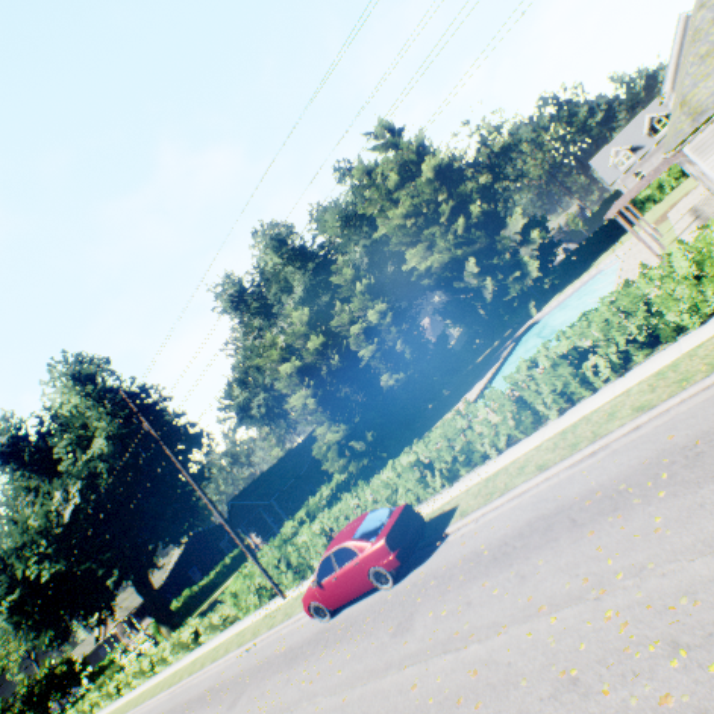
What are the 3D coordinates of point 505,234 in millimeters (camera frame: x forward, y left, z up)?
(44437, -13838, 11584)

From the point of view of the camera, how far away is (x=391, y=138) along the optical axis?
46.6m

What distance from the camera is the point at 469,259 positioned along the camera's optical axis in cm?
4459

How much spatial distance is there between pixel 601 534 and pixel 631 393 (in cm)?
469

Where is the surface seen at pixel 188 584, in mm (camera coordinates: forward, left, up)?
(57145, 19136, -25594)

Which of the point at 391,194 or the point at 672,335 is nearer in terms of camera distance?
the point at 672,335

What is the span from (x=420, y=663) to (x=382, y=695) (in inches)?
34.8

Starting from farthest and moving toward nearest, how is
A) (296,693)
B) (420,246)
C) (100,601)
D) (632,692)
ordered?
1. (420,246)
2. (100,601)
3. (296,693)
4. (632,692)

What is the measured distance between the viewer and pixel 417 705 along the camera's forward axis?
7786mm

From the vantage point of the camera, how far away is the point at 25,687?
60.1 meters

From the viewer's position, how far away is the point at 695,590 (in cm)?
553

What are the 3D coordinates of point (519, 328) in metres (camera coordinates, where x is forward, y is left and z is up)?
(45.50, -15.25, 2.90)

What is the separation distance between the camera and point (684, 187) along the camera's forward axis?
39753mm

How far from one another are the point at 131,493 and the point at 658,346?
34242mm

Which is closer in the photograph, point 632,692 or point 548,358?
point 632,692

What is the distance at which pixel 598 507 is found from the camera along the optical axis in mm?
8516

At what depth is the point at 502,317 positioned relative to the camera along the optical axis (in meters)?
45.2

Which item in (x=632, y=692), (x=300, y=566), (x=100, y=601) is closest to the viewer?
(x=632, y=692)

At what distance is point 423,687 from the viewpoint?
8.07 metres

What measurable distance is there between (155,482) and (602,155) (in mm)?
68299

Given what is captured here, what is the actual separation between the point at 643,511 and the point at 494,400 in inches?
287

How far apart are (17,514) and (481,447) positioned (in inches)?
1744

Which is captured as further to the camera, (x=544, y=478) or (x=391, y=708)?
(x=544, y=478)
